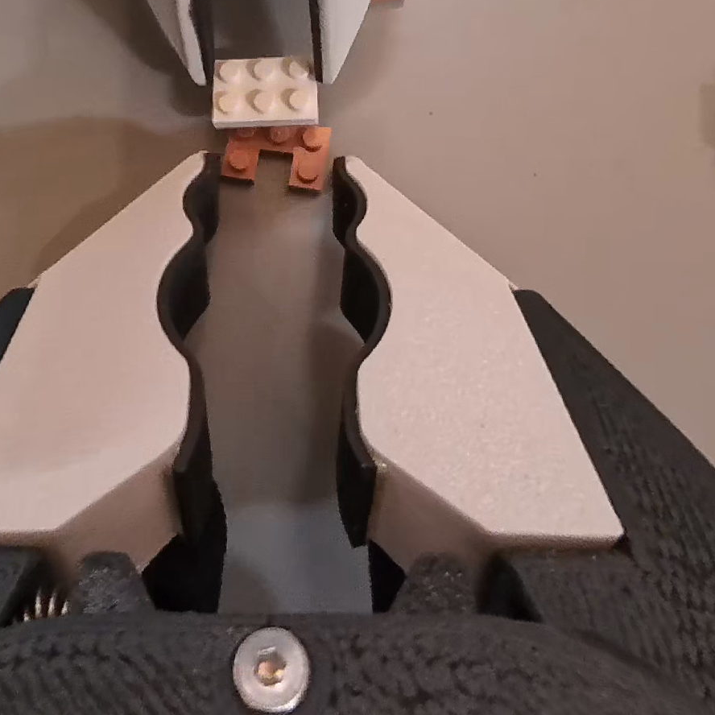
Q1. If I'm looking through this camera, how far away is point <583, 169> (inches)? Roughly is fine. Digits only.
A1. 6

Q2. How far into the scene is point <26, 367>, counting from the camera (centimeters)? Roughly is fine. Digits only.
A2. 8

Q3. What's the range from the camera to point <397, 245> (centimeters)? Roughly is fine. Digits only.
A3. 10

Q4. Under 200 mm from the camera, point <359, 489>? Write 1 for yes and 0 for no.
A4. 1

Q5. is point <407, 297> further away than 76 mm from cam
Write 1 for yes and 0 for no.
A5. 1

